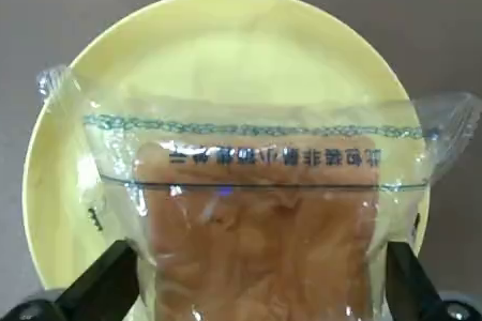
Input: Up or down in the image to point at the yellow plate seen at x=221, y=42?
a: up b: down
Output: a
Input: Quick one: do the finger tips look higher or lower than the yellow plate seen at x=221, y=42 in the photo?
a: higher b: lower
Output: b
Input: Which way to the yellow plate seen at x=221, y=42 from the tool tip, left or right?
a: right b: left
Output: b
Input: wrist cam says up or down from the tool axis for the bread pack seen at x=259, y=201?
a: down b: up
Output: b
